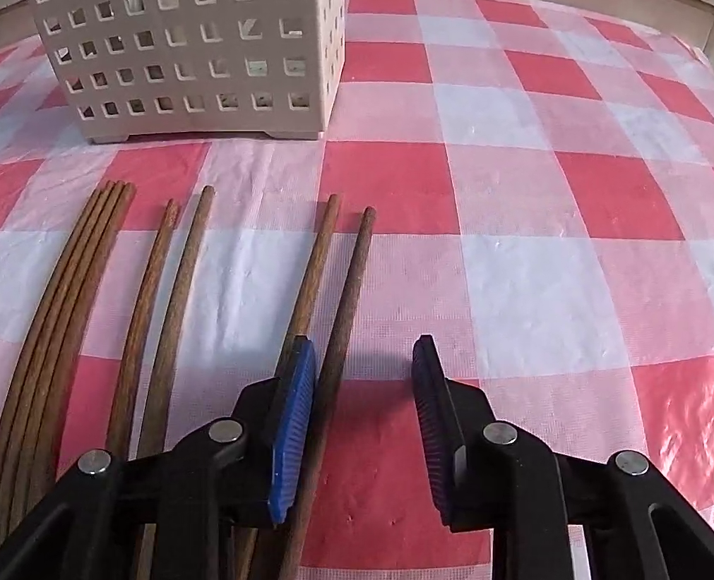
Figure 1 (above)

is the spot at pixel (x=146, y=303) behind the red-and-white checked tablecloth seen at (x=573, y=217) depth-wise No
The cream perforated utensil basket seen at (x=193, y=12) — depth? 5 in
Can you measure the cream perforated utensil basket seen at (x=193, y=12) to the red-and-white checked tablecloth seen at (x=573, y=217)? 7 in
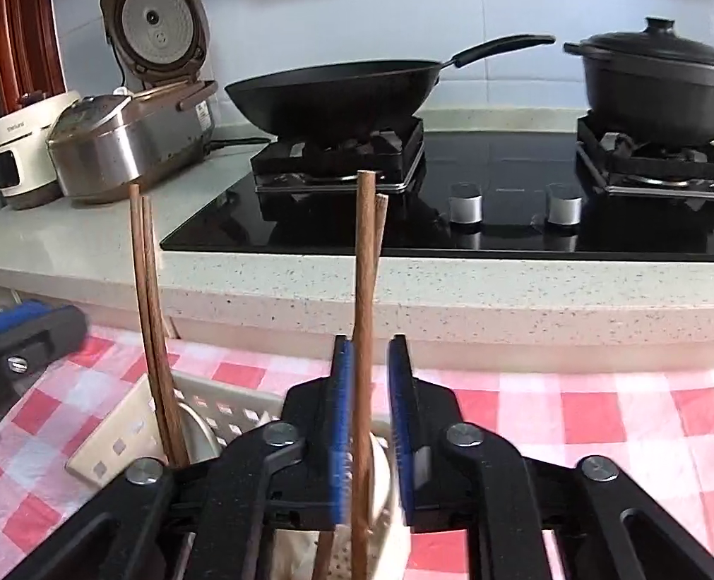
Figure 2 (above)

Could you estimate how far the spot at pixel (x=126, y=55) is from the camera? 32 in
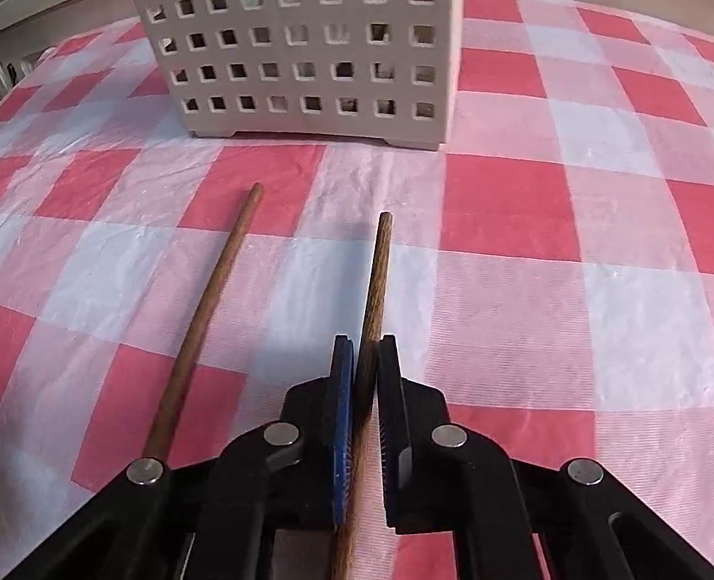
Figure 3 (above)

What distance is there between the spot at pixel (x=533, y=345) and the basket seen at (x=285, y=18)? 6 in
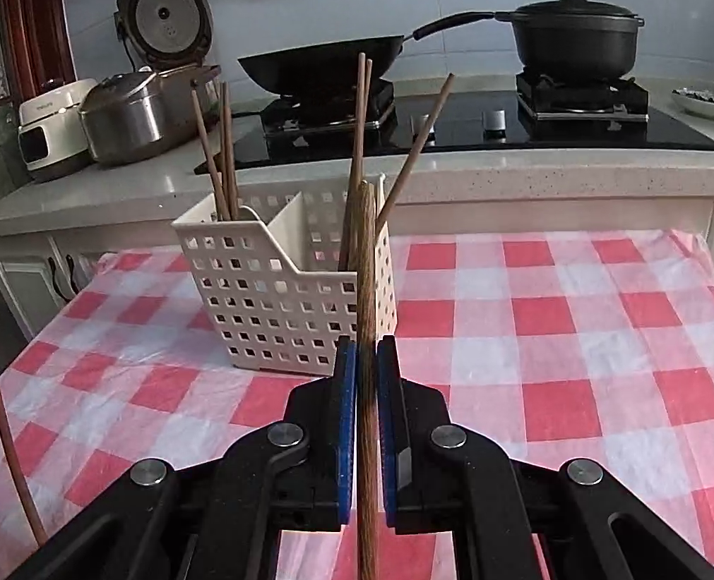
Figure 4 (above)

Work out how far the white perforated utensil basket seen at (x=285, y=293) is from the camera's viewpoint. 12 in
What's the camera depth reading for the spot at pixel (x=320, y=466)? 3 in
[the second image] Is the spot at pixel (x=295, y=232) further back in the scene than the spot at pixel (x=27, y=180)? No
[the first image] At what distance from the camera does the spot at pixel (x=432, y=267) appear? 6 in
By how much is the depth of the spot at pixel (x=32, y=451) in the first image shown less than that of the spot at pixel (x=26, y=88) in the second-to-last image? 9 in
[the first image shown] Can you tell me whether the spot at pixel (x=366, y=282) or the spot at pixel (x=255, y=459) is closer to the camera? The spot at pixel (x=255, y=459)
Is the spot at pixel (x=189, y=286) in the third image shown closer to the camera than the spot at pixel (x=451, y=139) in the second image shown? Yes
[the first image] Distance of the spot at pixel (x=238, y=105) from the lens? 7 in
